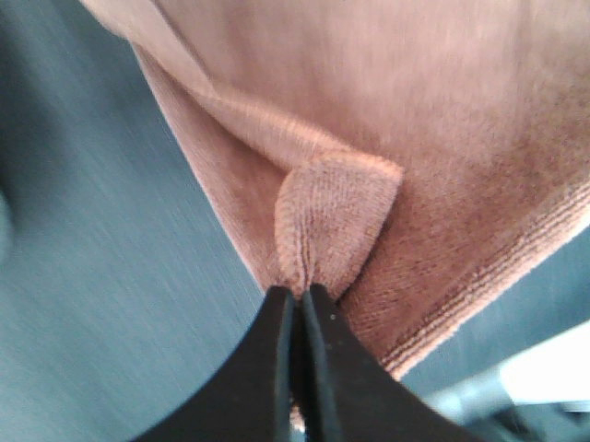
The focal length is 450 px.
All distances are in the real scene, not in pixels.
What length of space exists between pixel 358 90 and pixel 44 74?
0.513 feet

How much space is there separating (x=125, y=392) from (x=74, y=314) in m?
0.061

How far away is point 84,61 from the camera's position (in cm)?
22.8

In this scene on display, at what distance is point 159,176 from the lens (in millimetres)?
249

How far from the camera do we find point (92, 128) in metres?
0.237

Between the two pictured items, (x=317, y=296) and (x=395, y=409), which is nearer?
(x=395, y=409)

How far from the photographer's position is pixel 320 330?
0.301 ft

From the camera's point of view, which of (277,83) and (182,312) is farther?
(182,312)

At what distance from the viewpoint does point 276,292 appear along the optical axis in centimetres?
11.1

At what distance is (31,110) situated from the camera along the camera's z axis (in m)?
0.231

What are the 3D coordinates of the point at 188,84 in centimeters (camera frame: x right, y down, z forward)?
(-5.2, -5.8, 22.6)

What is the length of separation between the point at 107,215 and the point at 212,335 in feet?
0.319

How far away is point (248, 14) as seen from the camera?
22.7cm

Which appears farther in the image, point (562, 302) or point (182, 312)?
point (562, 302)

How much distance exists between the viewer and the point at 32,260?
251mm

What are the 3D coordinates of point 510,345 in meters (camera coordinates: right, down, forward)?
(0.152, 0.102, 0.322)

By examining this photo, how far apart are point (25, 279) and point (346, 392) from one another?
0.241 meters

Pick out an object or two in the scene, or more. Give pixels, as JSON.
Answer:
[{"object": "towel", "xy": [388, 139]}]
